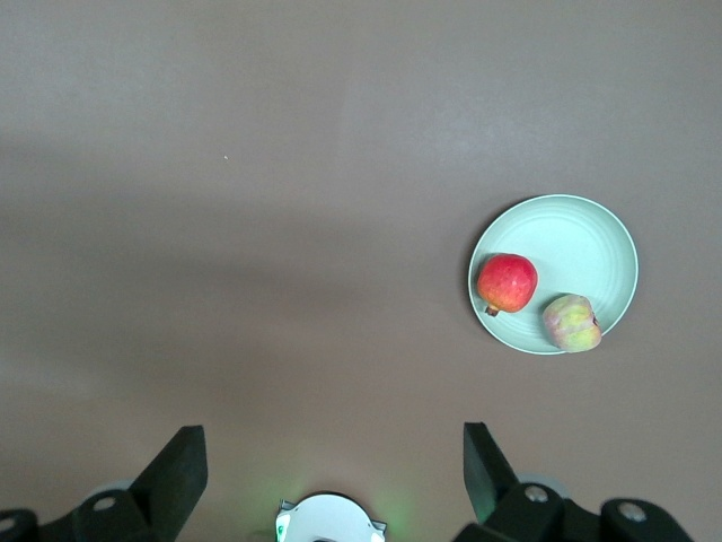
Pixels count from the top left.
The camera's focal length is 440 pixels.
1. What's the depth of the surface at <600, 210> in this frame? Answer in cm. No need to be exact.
Around 57 cm
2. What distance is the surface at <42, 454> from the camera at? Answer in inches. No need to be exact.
Around 30 in
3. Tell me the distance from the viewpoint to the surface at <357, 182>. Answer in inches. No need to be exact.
Around 24 in
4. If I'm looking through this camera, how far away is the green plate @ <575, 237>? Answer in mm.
Around 593 mm
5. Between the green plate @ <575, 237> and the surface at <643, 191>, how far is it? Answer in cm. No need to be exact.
Around 10 cm
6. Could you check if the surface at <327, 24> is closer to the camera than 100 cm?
Yes
